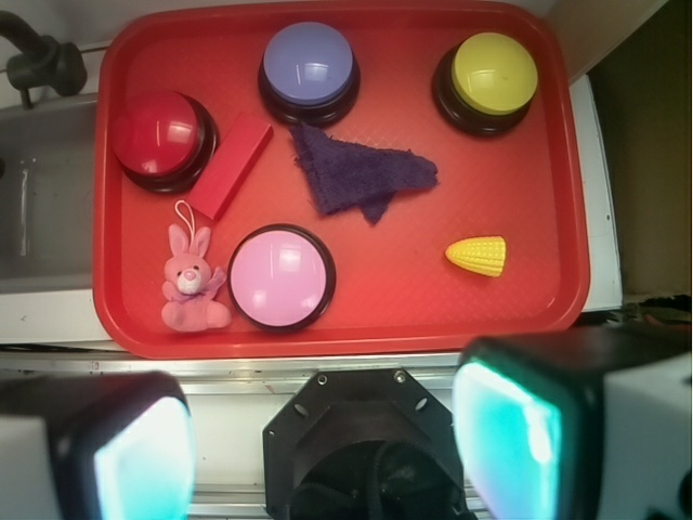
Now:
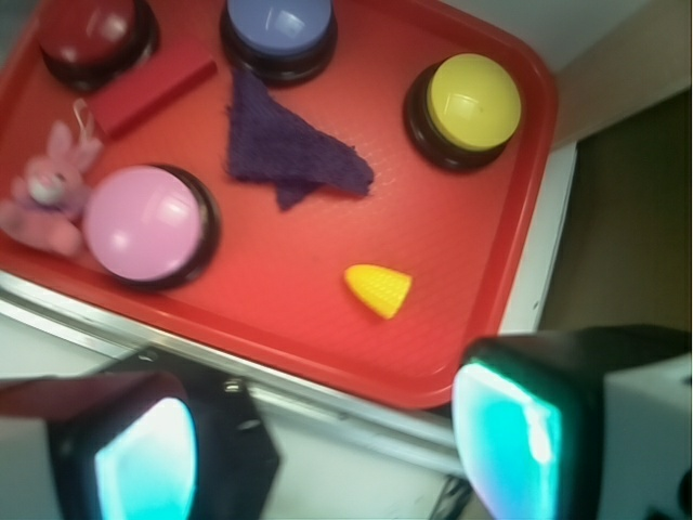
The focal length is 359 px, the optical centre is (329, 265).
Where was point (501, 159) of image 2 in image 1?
[532, 109]
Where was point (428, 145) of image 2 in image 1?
[466, 122]
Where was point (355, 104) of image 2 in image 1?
[395, 114]
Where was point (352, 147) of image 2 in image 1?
[409, 151]
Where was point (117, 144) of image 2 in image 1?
[220, 224]
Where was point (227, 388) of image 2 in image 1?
[398, 379]
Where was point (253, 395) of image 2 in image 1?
[416, 379]
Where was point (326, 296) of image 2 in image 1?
[436, 279]
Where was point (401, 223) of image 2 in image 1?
[471, 196]
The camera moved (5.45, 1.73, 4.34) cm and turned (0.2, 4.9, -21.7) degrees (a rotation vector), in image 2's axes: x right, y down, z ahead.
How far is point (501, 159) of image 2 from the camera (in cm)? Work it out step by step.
Same point in image 1: (532, 109)
Lens distortion: too large to triangulate
Estimated depth ~ 27.6 cm
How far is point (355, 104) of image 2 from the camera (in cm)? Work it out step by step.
Same point in image 1: (395, 114)
Lens distortion: small
With the camera's turn undone = (395, 114) rotated by (-0.2, -4.9, 21.7) degrees = (414, 147)
Shift in x = 414 - 355 = 59 px
Pixels from centre = 414 - 329 = 85 px
Depth = (focal length * move right - pixels from centre * move ahead) / shift = (359 * 5.45 - 85 * 4.34) / 59 = (1956.55 - 368.9) / 59 = 1587.65 / 59 = 26.9 cm
